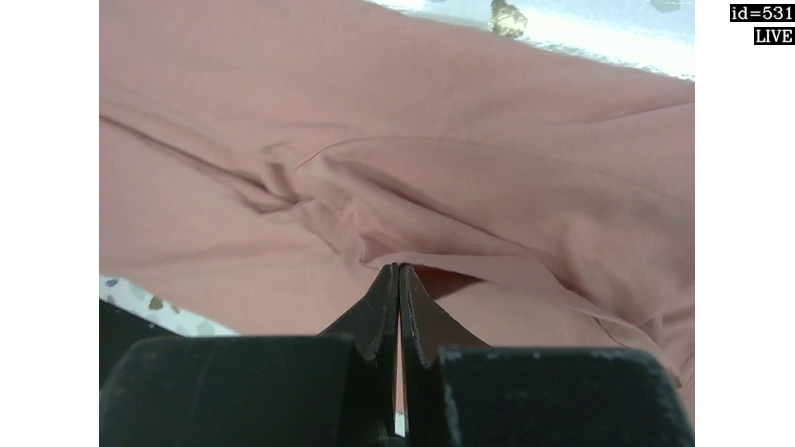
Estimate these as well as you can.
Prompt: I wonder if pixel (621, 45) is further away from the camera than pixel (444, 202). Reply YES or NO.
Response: NO

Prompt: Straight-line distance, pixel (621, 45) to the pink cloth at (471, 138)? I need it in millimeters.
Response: 75 mm

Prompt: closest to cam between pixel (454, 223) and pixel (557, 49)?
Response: pixel (557, 49)

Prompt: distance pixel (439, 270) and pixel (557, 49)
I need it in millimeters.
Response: 129 mm

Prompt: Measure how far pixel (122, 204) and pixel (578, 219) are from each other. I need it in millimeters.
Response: 311 mm

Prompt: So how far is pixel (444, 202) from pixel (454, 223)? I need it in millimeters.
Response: 13 mm

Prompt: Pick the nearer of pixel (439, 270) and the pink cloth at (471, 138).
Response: the pink cloth at (471, 138)

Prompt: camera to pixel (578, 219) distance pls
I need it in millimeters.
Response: 193 mm

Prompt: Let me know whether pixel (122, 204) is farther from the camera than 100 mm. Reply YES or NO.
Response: YES

